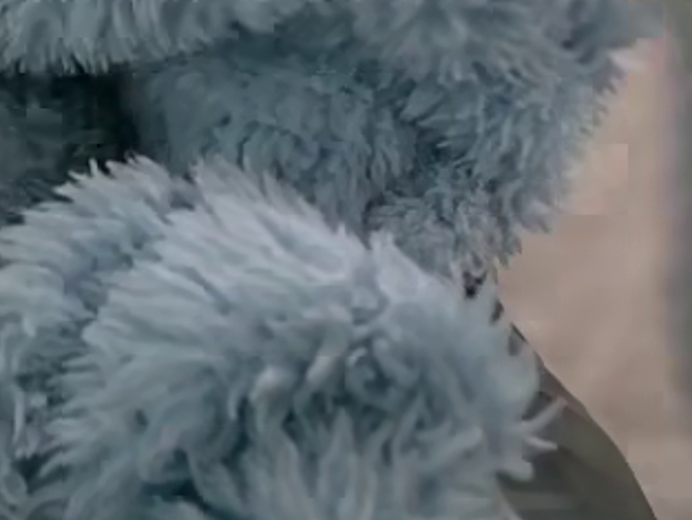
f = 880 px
[INFO] distance from the towel at (204, 315) to the spot at (483, 246) (mm): 27
[INFO] the towel at (204, 315) distance from viewpoint (mm): 55
[INFO] depth of the spot at (370, 80) (mm): 68
[INFO] the spot at (341, 175) camera range (mm): 68
